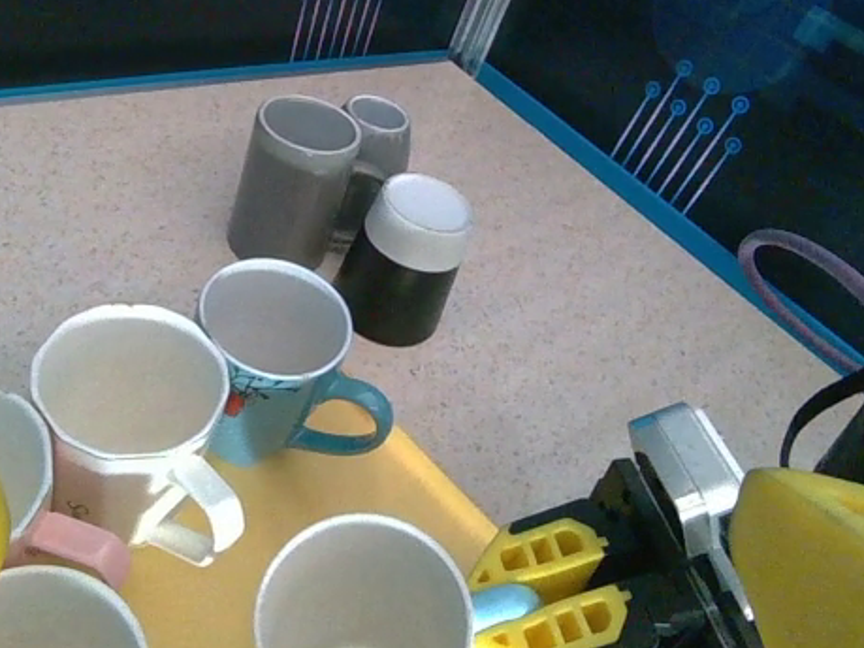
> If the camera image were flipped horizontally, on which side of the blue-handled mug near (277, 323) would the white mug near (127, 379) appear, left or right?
right
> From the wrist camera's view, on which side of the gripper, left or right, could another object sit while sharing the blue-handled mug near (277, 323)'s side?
left
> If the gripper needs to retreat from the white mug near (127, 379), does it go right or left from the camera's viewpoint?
right
